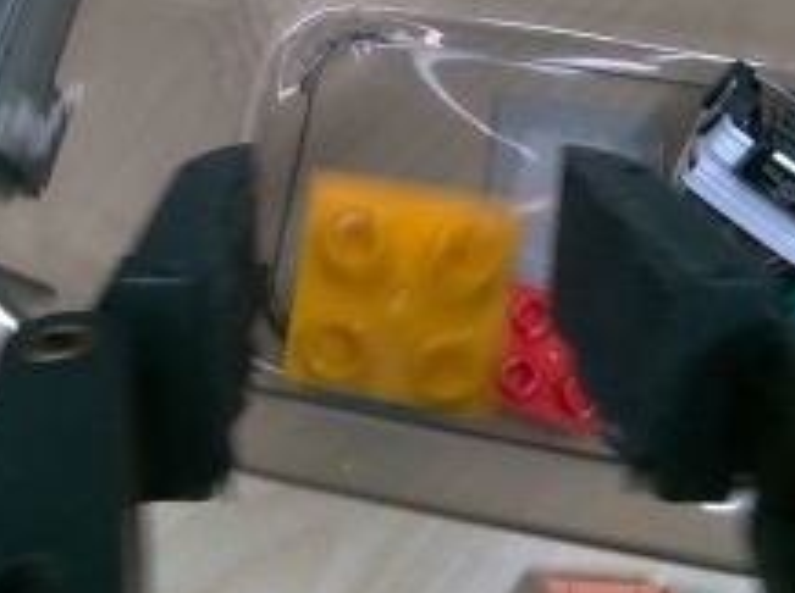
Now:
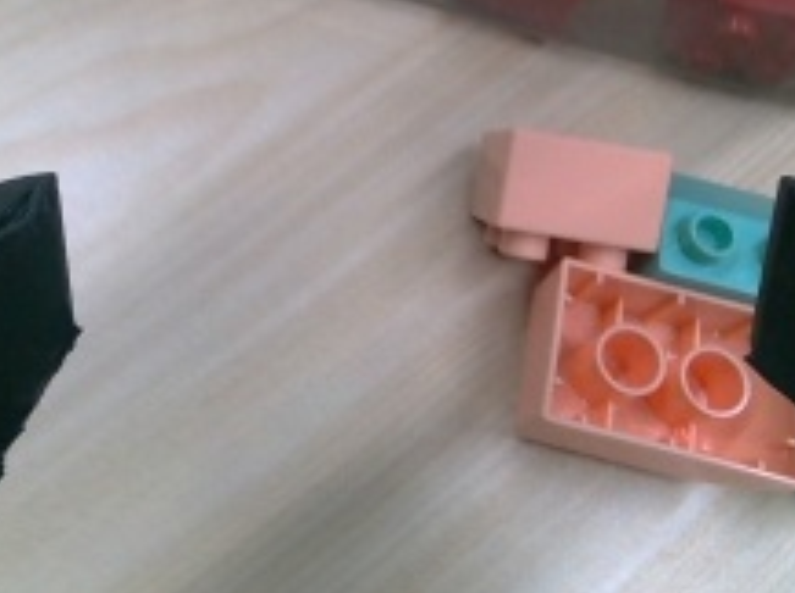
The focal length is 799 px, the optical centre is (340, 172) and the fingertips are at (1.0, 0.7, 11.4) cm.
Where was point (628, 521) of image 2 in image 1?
out of view
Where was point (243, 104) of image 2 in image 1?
[322, 552]
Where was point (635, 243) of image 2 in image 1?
out of view
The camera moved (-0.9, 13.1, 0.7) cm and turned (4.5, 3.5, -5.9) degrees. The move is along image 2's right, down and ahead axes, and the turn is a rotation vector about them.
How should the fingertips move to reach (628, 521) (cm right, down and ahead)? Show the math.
Same point in image 1: out of view, so can't triangulate
Estimated depth ≈ 15.8 cm
Right of the camera = (x - centre x) × depth / focal length = (628 - 340) × 15.8 / 799 = 5.7 cm
Down from the camera = (y - centre y) × depth / focal length = (521 - 172) × 15.8 / 799 = 6.9 cm
From the fingertips = (right, down, depth) - fingertips = (5.7, 6.9, 15.8) - (1.0, 0.7, 11.4) = (4.7, 6.2, 4.4) cm
Would closing now pinch that exact spot? no
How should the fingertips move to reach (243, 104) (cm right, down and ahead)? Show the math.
Same point in image 1: (322, 552)
Lens distortion: small
With the camera's turn undone = (322, 552) rotated by (-4.5, -3.5, 5.9) degrees = (227, 627)
Parallax in y = 627 - 104 = 523 px
Pixels from centre = 627 - 172 = 455 px
Depth = (focal length × move down - pixels from centre × move ahead) / parallax = (799 × 13.1 - 455 × 0.7) / 523 = (10466.9 - 318.5) / 523 = 10148.4 / 523 = 19.4 cm
Right of the camera = (x - centre x) × depth / focal length = (243 - 340) × 19.4 / 799 = -2.4 cm
Down from the camera = (y - centre y) × depth / focal length = (104 - 172) × 19.4 / 799 = -1.7 cm
From the fingertips = (right, down, depth) - fingertips = (-2.4, -1.7, 19.4) - (1.0, 0.7, 11.4) = (-3.4, -2.4, 8.0) cm
Would closing now pinch that exact spot? no
